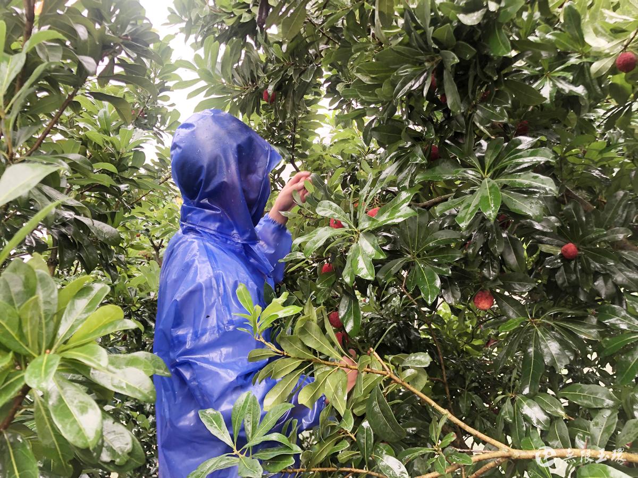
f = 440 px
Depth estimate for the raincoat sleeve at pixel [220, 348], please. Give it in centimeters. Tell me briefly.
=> Looks like 90.7 centimetres.
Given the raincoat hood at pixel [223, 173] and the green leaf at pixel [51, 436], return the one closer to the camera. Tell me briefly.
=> Looks like the green leaf.
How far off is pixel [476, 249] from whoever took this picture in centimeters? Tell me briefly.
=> Around 82.7 centimetres.
